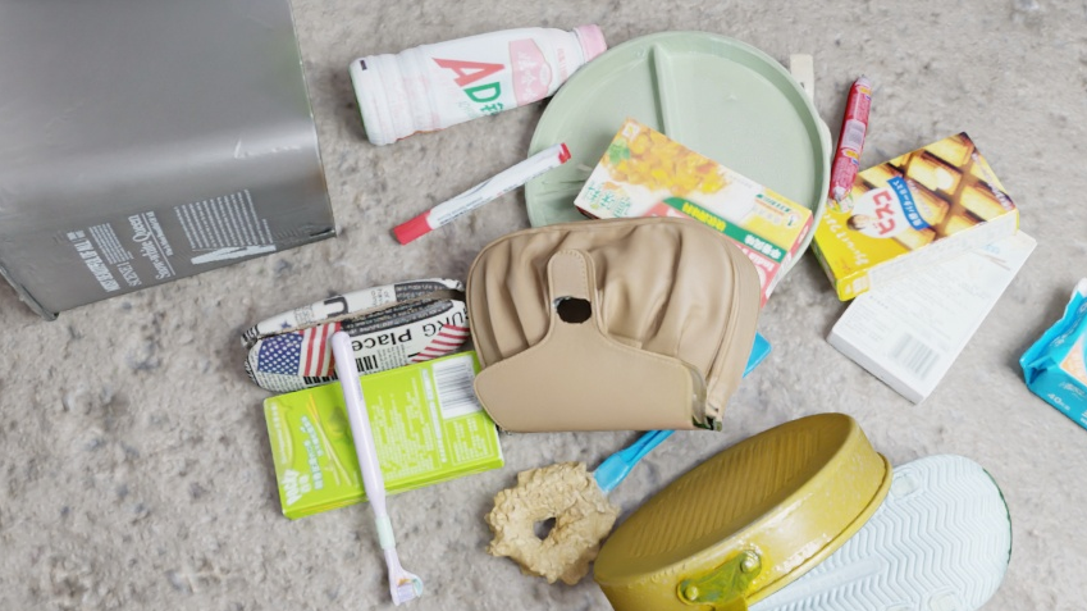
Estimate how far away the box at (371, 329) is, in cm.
83.6
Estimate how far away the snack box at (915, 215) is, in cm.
87.2
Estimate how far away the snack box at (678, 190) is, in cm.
84.7
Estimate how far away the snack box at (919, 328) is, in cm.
88.0
